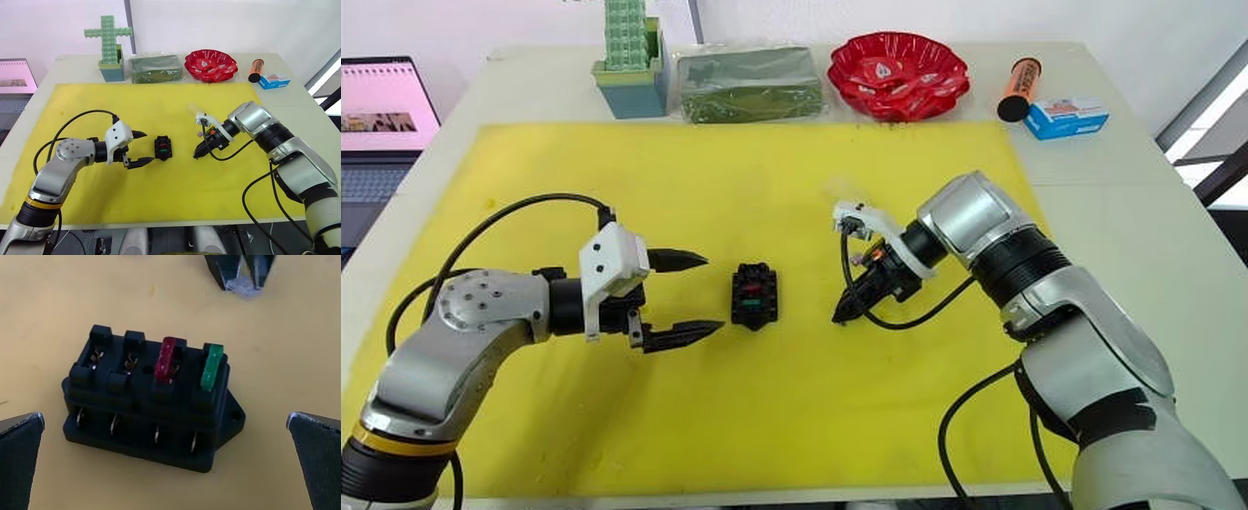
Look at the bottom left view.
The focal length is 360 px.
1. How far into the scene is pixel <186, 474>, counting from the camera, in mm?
approximately 153 mm
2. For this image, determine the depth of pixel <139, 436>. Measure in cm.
approximately 14.9 cm
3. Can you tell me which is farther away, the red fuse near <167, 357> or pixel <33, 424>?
the red fuse near <167, 357>
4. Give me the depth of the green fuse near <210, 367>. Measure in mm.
approximately 135 mm
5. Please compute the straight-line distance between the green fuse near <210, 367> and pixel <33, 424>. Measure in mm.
approximately 68 mm
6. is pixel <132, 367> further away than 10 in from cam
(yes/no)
no
